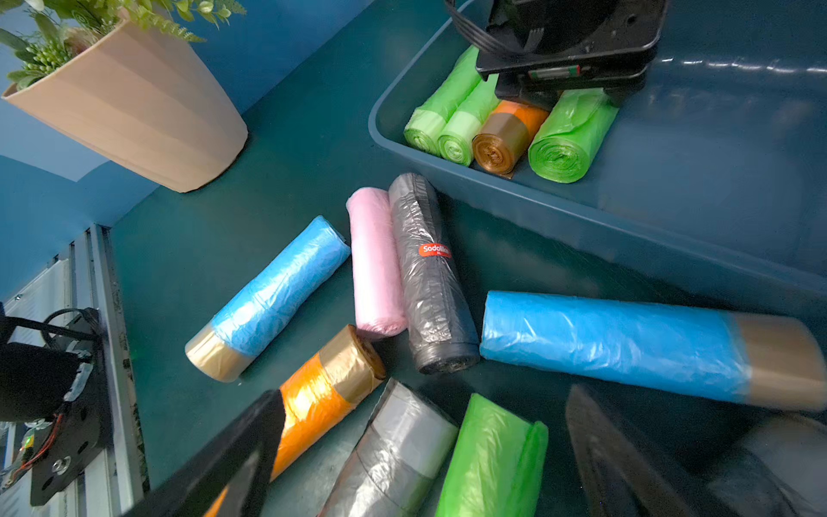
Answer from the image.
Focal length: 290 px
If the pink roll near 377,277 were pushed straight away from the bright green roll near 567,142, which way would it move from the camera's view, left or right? left
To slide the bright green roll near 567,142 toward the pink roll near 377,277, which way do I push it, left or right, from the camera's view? left
